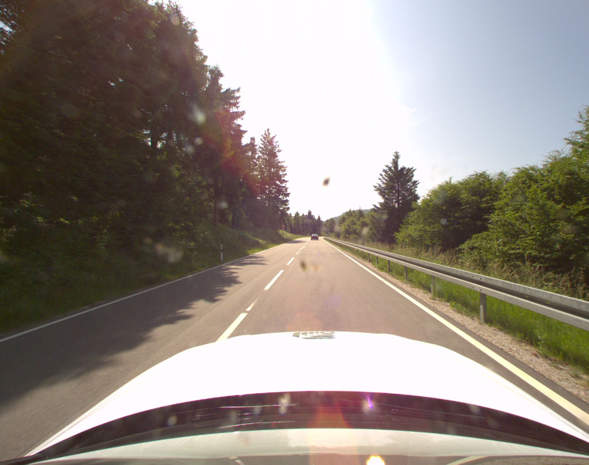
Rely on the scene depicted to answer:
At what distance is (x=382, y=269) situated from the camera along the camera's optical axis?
412 inches

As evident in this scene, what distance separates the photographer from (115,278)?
9.66 metres

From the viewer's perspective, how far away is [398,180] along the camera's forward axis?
33.4 metres

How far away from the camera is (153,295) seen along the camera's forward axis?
23.6 ft

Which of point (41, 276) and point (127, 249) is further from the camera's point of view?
point (127, 249)

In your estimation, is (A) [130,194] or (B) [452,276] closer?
(B) [452,276]

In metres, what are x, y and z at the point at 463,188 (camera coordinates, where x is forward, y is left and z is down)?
(19.80, -13.37, -3.41)

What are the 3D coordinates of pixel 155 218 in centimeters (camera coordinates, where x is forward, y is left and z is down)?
(1277, 648, -64)

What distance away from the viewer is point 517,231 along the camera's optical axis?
11.5m

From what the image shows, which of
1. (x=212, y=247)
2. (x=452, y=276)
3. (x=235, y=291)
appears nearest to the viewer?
(x=452, y=276)

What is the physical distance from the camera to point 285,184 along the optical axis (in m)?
67.6

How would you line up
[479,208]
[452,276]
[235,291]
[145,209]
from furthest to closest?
[479,208], [145,209], [235,291], [452,276]

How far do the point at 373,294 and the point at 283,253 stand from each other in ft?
49.0

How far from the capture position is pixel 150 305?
6122 millimetres

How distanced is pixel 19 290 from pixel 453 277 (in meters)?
10.1

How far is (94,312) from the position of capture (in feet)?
18.9

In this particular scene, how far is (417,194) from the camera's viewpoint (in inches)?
1371

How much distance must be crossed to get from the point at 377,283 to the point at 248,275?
4.73 meters

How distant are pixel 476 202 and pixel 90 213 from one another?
70.2ft

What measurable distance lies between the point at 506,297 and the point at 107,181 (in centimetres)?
1233

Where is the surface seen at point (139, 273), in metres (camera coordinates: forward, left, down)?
(11.16, 6.30, 1.67)

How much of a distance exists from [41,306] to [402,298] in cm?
779

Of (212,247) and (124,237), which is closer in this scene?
(124,237)
